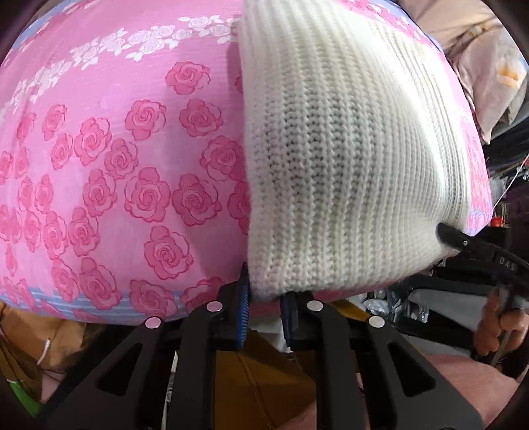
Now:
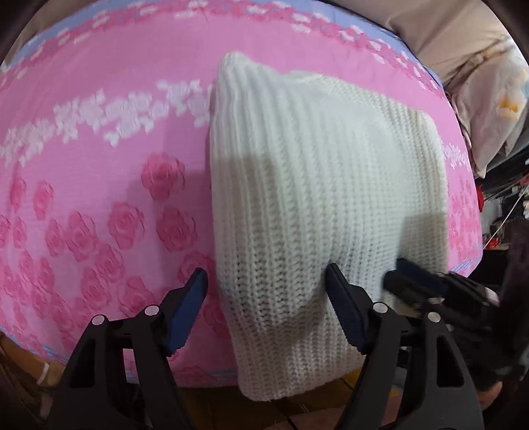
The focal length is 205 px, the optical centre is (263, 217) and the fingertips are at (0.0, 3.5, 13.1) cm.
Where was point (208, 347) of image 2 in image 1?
[233, 249]
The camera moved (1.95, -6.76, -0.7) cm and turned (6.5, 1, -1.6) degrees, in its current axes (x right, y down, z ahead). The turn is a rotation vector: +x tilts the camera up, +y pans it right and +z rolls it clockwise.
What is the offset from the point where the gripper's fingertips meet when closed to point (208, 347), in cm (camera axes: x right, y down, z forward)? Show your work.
Same point in image 1: (233, 249)
Lens distortion: too large to triangulate
Depth ≈ 13.3 cm
Right of the camera ≈ -4.3 cm
Down from the camera ≈ 10.3 cm
From the fingertips = (right, down, depth) - fingertips = (-4.3, 10.3, 13.3) - (0.0, 3.5, 13.1) = (-4.3, 6.8, 0.2) cm
Between the fingers? no
